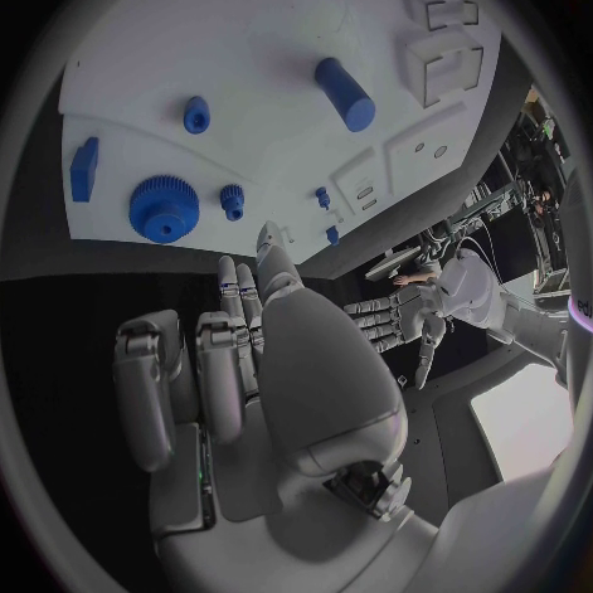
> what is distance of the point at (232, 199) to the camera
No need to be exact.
Looks like 12 cm.
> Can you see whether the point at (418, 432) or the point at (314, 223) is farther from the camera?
The point at (418, 432) sits farther back.
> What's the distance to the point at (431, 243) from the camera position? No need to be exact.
It's roughly 116 cm from the lens.
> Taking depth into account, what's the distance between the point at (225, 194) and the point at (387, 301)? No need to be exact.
Approximately 27 cm.
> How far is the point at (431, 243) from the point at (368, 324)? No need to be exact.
Just about 143 cm.
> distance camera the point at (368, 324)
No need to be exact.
The camera is 26 cm from the point at (368, 324).
